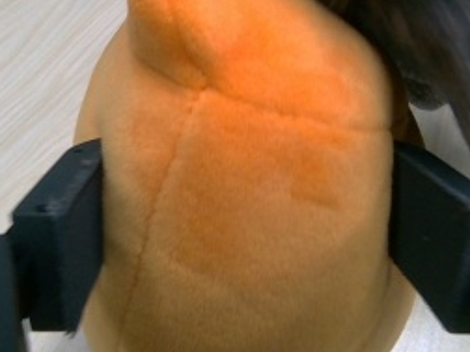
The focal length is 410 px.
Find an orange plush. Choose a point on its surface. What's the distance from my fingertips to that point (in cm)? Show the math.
Where the fingertips would meet: pixel (241, 164), depth ≈ 11.4 cm
Orange plush: pixel (243, 110), depth ≈ 7.3 cm
Forward = object depth - fingertip depth = 7.3 - 11.4 = -4.1 cm
Right of the fingertips ≈ -0.3 cm
Down from the fingertips ≈ -1.2 cm
Total distance = √(forward² + right² + down²) = √((-4.1)² + (-0.3)² + (-1.2)²) = 4.3 cm
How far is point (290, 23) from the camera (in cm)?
7.5
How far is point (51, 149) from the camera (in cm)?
23.9
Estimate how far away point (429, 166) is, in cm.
8.0
